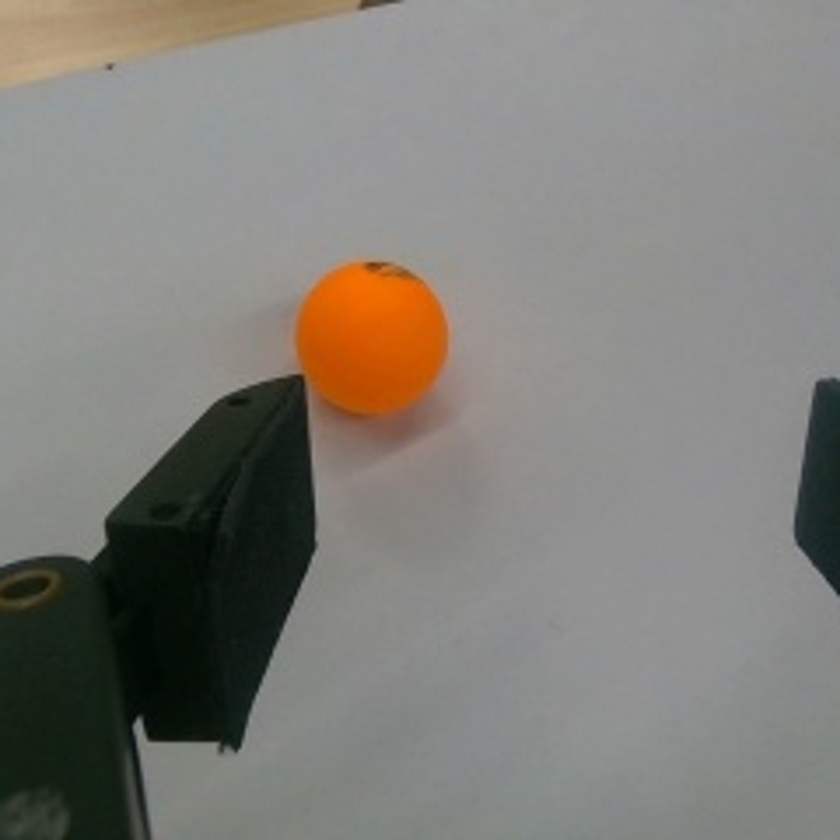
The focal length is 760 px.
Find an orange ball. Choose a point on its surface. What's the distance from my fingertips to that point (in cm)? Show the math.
Where the fingertips would meet: pixel (547, 433), depth ≈ 11.2 cm
Orange ball: pixel (372, 323), depth ≈ 18.7 cm
Ahead = object depth − fingertip depth = 18.7 − 11.2 = 7.5 cm
Right of the fingertips ≈ -3.6 cm
Down from the fingertips ≈ -2.6 cm
Straight-line distance = √(ahead² + right² + down²) = √(7.5² + (-3.6)² + (-2.6)²) = 8.7 cm
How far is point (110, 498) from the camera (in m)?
0.186
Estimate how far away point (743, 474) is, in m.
0.228
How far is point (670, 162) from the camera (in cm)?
30.7
